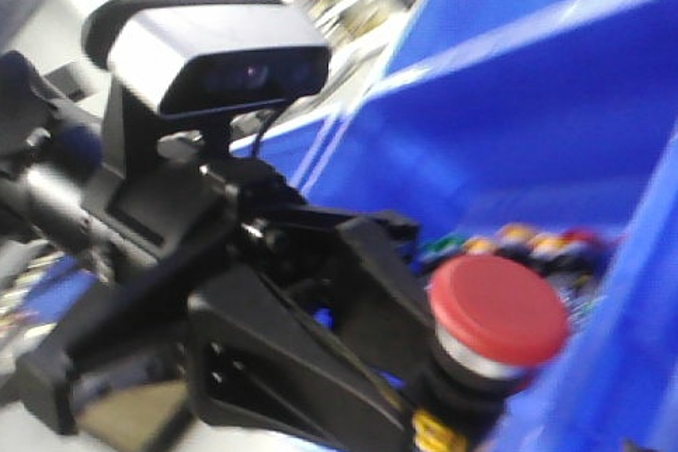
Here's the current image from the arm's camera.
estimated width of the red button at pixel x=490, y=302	4 centimeters
